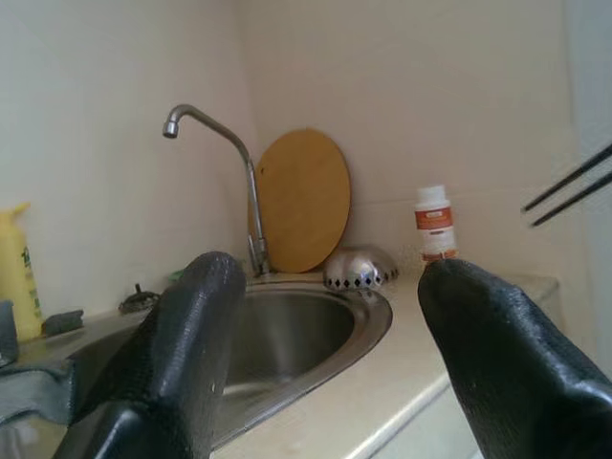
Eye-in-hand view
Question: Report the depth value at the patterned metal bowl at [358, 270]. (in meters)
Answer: 0.587 m.

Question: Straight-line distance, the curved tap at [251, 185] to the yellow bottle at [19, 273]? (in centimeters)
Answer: 41.9 cm.

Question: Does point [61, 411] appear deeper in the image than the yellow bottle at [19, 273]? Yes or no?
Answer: No.

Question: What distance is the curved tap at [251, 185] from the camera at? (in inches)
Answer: 31.8 in.

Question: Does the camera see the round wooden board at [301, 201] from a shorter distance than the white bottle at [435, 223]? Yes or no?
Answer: No.

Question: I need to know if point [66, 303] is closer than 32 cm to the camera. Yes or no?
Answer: No.

